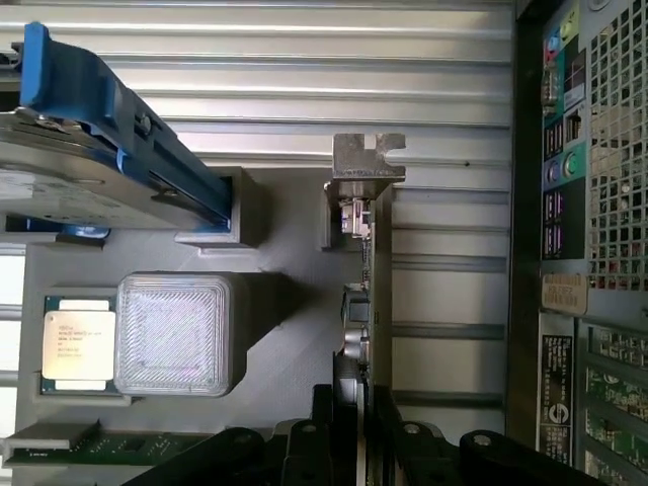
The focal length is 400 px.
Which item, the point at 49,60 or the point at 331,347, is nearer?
the point at 49,60

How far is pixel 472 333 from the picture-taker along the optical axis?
0.228 meters

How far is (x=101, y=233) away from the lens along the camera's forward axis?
0.742 ft

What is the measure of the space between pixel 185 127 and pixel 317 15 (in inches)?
4.22

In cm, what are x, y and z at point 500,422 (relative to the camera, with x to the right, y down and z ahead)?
(10.0, 9.9, 22.3)

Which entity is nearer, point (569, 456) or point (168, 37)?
point (569, 456)

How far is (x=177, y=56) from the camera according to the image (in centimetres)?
24.8

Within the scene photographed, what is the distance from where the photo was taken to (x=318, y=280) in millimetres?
226

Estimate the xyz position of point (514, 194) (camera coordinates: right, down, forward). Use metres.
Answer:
(0.105, -0.029, 0.217)

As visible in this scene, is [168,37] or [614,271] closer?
[614,271]

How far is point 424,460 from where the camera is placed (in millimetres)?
90

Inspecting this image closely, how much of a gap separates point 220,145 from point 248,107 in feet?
0.095

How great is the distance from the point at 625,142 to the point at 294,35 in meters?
0.187

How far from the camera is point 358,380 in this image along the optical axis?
5.28 inches

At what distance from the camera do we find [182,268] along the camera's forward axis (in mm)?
228

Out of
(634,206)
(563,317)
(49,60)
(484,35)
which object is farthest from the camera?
(484,35)

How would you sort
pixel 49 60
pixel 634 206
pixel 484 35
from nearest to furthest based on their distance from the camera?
1. pixel 49 60
2. pixel 634 206
3. pixel 484 35

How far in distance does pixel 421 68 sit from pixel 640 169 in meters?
0.136

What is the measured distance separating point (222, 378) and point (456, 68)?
0.230 metres

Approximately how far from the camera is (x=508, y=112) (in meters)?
0.236

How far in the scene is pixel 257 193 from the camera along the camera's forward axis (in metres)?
0.225

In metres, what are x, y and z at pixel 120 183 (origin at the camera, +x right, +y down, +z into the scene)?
(-0.062, -0.020, 0.121)
